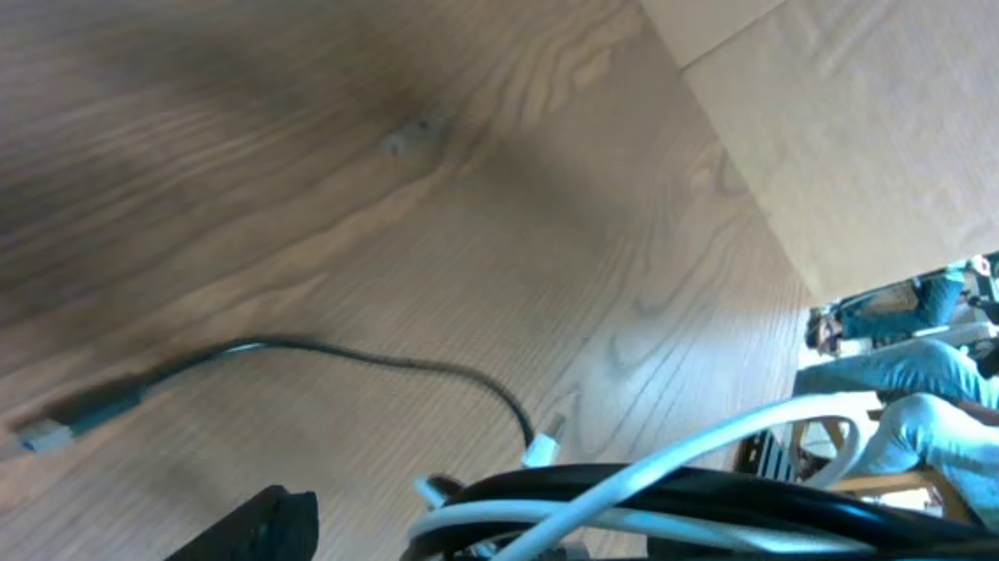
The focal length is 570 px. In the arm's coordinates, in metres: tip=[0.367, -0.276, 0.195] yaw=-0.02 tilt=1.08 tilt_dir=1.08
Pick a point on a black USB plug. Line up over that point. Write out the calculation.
Black USB plug: pixel (109, 398)
Where the gripper would land: (165, 557)
Gap right in the image ≈ -0.036 m
Gap up in the image ≈ 0.060 m
Image right, in the arm's axes = (cos(yaw), sin(yaw)) = (cos(-0.02), sin(-0.02)) = (1.000, -0.020)
Image up, in the arm's axes = (-sin(yaw), cos(yaw)) = (0.020, 1.000)
Move = gap right × image right + gap up × image up = -0.036 × (1.000, -0.020) + 0.060 × (0.020, 1.000) = (-0.035, 0.061) m
Target = tip + move = (0.367, -0.276) + (-0.035, 0.061) = (0.332, -0.215) m
Distance to move = √((-0.035)² + 0.061²) = 0.070 m
Lined up before moving (within 0.02 m)? 0.070 ≥ 0.02, so no
